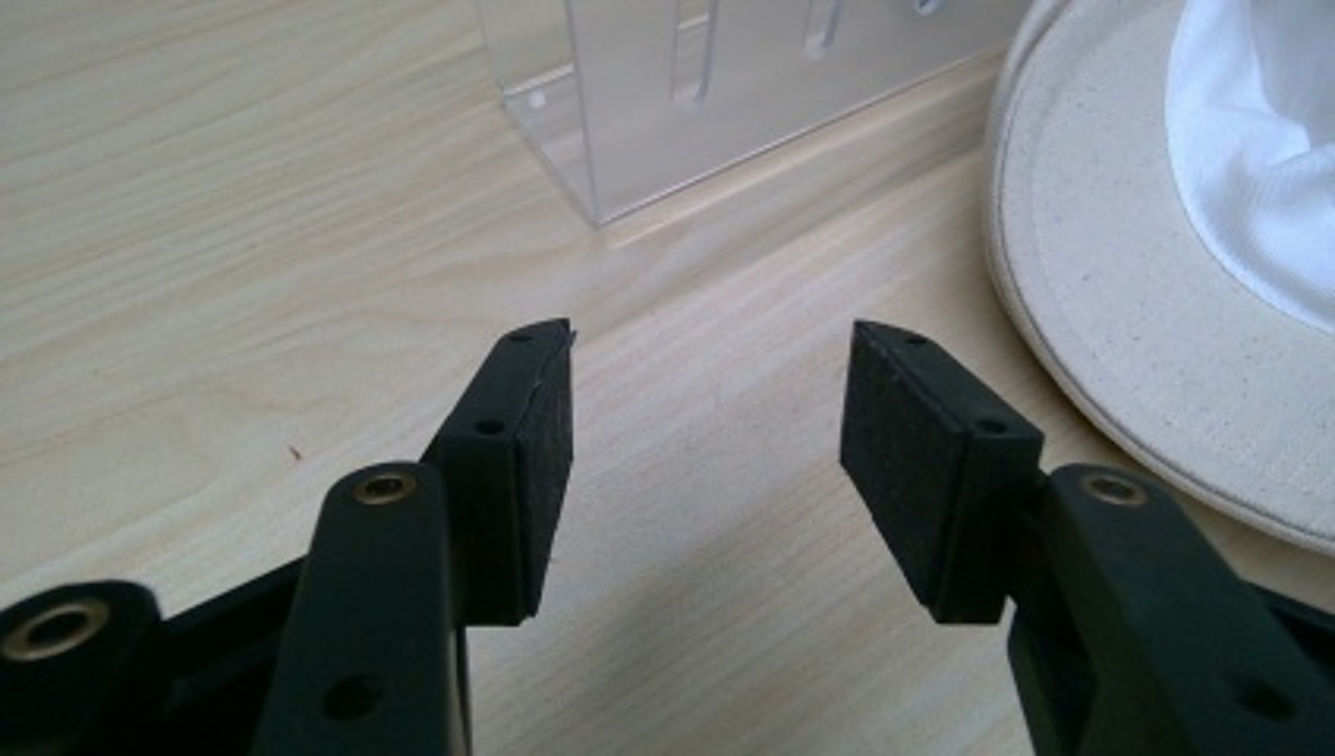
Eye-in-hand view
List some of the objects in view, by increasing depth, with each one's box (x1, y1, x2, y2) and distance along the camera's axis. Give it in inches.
clear acrylic rack: [479, 0, 1030, 224], 6.0 in
white cloth: [1165, 0, 1335, 334], 6.7 in

